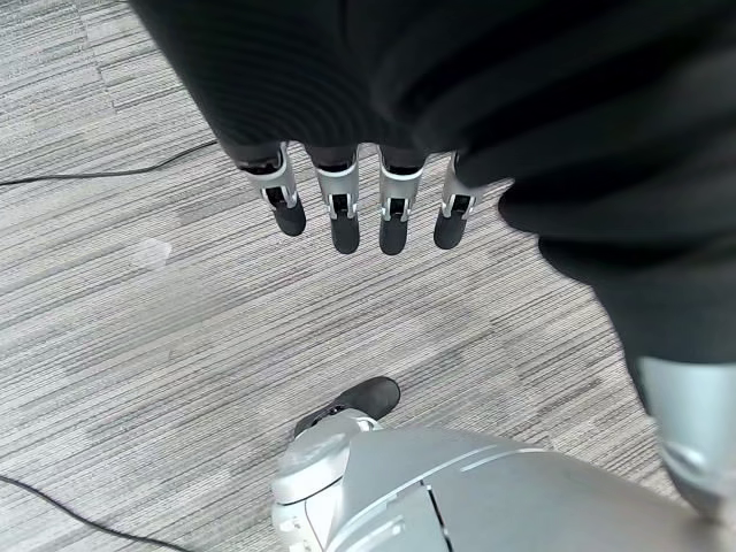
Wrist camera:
<question>Which is closer to the camera if you compare pixel (414,284) and pixel (691,31)?
A: pixel (691,31)
B: pixel (414,284)</question>
<answer>A</answer>
<question>How far does pixel (487,238) lie from the point of view of this shot?
A: 53.0 inches
B: 25.9 inches</question>
<answer>B</answer>
<question>Please tell me the depth of pixel (204,418) as seen from the camera.
A: 30.7 inches
B: 43.6 inches
C: 21.6 inches</question>
<answer>C</answer>
<question>Estimate the true distance between pixel (487,238) and pixel (204,418).
A: 10.2 inches
B: 22.2 inches
C: 15.1 inches
D: 6.9 inches</question>
<answer>B</answer>
<question>Please tell me the depth of pixel (21,106) as seen from the camera.
A: 35.6 inches
B: 23.6 inches
C: 15.7 inches</question>
<answer>B</answer>
<question>Find the distance between pixel (208,441) and pixel (414,284).
A: 16.2 inches
B: 11.1 inches</question>
<answer>A</answer>
<question>Work out how far pixel (208,441) is from the camera's viewpoint.
A: 11.0 inches
B: 5.7 inches
C: 21.4 inches</question>
<answer>C</answer>
<question>I'd like the distance from the camera to pixel (51,230).
A: 15.7 inches
B: 11.0 inches
C: 22.5 inches
D: 32.1 inches</question>
<answer>C</answer>
